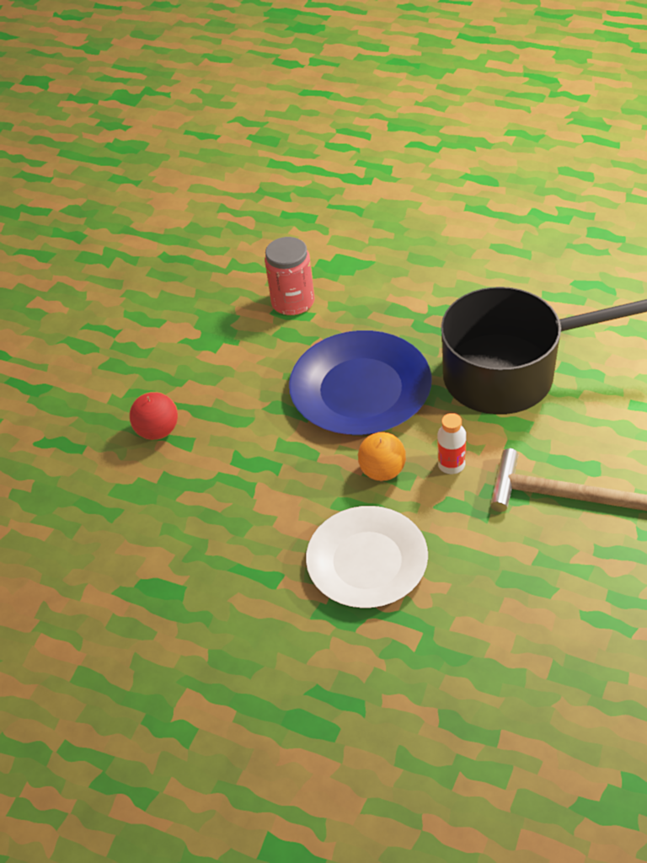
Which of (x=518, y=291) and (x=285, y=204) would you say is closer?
(x=518, y=291)

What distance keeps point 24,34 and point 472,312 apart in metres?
1.60

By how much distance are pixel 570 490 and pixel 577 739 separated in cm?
40.8

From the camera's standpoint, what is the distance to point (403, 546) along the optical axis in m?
1.72

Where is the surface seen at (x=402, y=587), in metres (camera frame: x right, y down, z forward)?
(0.119, 0.235, 1.661)

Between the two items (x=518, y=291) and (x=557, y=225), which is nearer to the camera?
(x=518, y=291)

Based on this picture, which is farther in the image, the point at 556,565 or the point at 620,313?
the point at 620,313

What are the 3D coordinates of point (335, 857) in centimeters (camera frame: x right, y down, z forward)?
(1.6, 54.8, 142.1)

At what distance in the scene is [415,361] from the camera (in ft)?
6.43

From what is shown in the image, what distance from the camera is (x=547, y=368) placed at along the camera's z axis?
184.2 cm

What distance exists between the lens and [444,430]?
1.75 metres

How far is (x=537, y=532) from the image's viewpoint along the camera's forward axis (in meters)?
1.72

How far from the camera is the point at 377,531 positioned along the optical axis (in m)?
1.74

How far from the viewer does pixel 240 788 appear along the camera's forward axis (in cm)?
149.2

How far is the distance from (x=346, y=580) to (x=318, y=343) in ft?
1.64

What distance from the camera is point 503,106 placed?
8.129 feet

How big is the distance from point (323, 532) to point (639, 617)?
0.49 meters
